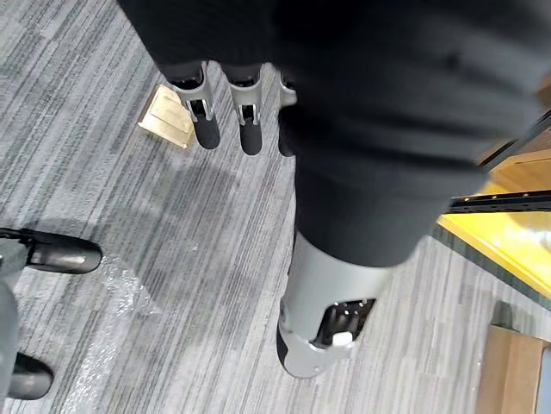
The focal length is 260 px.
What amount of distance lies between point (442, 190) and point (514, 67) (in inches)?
1.04

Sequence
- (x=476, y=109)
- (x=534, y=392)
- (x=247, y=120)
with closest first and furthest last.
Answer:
(x=476, y=109), (x=247, y=120), (x=534, y=392)

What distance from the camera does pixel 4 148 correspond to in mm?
457

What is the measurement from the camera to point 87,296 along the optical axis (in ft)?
1.640

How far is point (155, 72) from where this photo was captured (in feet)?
1.933

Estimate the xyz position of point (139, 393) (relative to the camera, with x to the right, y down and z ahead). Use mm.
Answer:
(-294, 362, 527)

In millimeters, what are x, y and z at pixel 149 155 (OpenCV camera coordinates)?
(-297, -131, 574)

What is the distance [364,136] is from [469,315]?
1.379 m

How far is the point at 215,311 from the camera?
58.6cm

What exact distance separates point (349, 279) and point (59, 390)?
656mm

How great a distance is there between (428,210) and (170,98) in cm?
64.2

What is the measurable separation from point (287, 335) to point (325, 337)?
1.8 centimetres

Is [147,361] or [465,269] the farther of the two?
[465,269]

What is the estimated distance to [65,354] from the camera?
18.81 inches

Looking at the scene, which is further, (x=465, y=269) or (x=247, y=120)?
(x=465, y=269)

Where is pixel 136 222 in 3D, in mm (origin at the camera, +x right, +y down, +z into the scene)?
(-315, 17, 557)

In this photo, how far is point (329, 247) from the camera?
0.271 feet

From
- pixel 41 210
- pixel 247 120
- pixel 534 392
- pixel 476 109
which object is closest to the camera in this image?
pixel 476 109

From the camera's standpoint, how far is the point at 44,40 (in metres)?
0.495

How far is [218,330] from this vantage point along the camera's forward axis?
1.931 feet

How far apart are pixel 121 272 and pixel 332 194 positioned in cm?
59.4

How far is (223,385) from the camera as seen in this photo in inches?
23.23

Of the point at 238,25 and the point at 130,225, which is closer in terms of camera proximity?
the point at 238,25
